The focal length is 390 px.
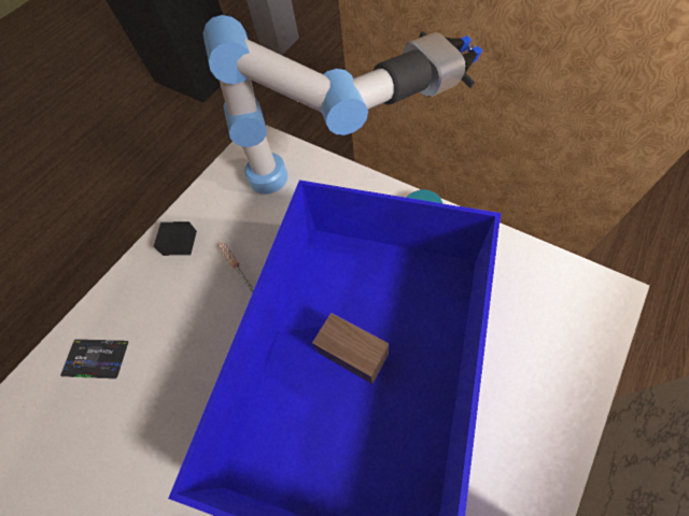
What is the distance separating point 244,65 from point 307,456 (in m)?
0.474

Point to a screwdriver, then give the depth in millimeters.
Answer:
[233,262], 597 millimeters

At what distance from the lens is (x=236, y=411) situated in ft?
1.503

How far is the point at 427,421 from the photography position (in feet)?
1.564

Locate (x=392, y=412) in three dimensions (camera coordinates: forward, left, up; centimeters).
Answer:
(48.6, -6.0, -19.2)

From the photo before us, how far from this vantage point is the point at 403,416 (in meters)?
0.482

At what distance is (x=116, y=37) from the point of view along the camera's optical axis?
231.6 centimetres

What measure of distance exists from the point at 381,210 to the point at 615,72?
0.497 meters

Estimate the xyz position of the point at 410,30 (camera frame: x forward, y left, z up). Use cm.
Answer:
(80.5, -13.6, 46.9)

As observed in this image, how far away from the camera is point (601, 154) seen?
2.594 feet

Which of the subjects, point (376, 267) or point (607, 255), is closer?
point (376, 267)

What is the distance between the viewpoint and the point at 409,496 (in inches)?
17.42

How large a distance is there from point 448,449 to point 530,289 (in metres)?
0.244

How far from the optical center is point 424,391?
1.619ft

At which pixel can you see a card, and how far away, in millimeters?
[95, 358], 557 millimeters

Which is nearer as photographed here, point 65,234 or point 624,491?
point 624,491

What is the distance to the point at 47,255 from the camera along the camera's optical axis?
1.609 metres

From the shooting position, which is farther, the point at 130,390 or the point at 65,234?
the point at 65,234

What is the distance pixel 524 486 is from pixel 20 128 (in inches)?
102.44

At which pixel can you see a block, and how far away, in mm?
(351, 347), 476 mm
